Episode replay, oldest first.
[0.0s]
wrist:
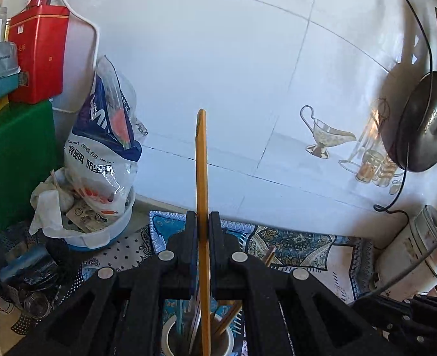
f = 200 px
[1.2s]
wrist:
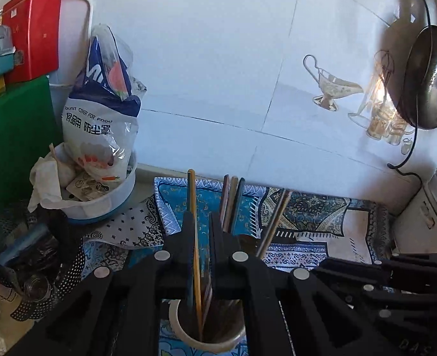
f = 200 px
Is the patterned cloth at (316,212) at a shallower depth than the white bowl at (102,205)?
no
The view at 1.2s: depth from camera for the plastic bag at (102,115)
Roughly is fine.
8 in
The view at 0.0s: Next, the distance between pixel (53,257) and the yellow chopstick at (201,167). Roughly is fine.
12 in
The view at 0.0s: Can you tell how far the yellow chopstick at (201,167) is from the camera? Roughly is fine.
5 in
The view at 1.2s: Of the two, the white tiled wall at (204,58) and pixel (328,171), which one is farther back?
pixel (328,171)
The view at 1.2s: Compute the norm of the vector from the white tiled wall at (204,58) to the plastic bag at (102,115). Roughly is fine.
7 in
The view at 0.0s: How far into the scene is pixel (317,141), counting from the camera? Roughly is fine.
12 in
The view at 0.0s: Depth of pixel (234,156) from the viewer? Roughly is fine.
14 in
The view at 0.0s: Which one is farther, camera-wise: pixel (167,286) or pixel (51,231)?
pixel (51,231)
